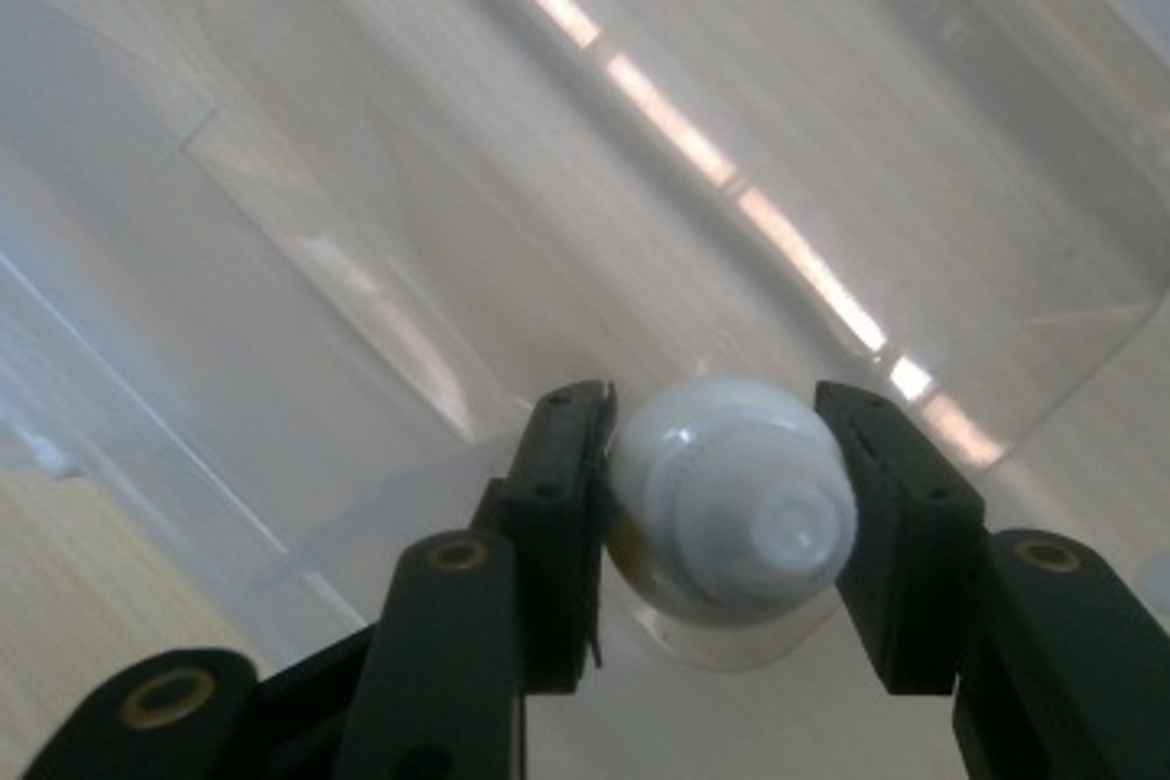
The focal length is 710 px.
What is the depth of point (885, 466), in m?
0.081
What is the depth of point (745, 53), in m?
0.186
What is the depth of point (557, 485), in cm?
7.6
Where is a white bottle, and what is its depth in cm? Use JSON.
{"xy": [732, 537], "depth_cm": 7.0}
